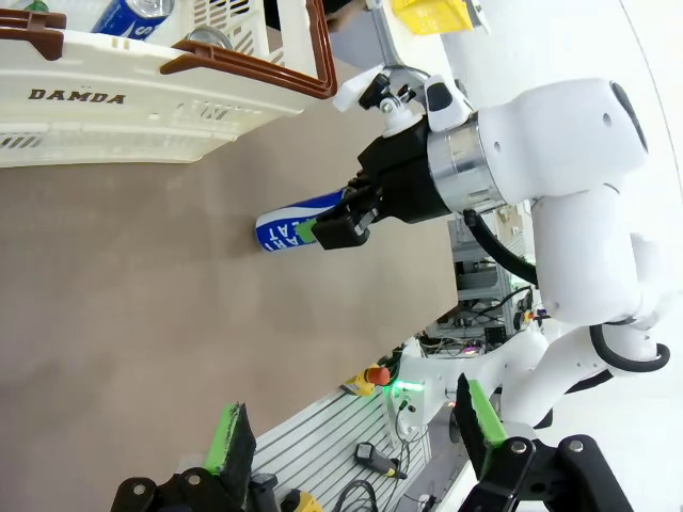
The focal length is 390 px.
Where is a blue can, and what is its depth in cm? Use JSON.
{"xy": [283, 228], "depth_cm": 44.3}
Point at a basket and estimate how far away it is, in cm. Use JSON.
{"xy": [86, 96], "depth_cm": 19.8}
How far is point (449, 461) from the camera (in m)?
3.110
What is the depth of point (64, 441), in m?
0.257
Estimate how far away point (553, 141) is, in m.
0.250
